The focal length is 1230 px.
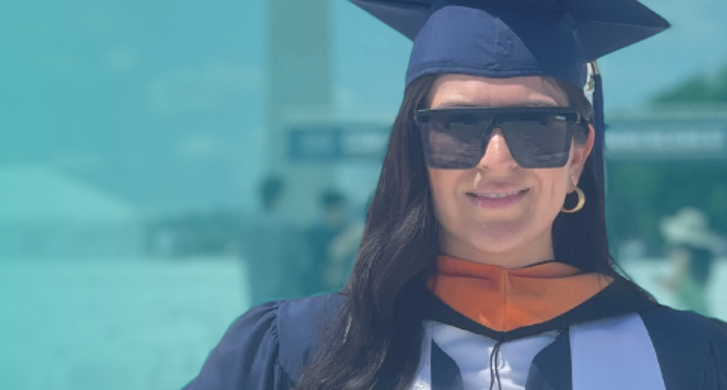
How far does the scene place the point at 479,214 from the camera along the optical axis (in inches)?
56.9

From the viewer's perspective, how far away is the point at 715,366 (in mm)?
1433

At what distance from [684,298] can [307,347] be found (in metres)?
4.25

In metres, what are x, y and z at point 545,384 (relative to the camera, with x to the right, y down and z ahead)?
(0.21, 0.22, 1.41)

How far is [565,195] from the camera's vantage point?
1502 millimetres

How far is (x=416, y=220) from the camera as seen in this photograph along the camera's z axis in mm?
1477

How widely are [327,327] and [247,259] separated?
539 centimetres

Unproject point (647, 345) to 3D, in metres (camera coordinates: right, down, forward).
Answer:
(0.34, 0.18, 1.46)

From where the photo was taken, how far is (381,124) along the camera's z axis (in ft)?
75.9

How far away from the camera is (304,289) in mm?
6686

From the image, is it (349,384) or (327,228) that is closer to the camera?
(349,384)

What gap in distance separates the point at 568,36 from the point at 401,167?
28cm

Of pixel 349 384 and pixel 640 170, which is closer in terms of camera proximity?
pixel 349 384

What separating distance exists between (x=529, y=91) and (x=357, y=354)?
1.25 feet

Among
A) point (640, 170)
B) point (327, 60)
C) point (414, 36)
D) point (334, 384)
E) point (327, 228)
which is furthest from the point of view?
point (640, 170)

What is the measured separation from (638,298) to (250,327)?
477 millimetres

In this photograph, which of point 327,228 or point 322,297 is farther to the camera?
point 327,228

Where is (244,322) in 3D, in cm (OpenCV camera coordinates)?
(-14, 16, 150)

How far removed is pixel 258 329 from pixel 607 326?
0.42m

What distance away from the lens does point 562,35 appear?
154cm

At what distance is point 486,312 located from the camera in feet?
4.75

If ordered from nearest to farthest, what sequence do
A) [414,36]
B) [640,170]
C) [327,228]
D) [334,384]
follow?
1. [334,384]
2. [414,36]
3. [327,228]
4. [640,170]

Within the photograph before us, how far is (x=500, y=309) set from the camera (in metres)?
1.45
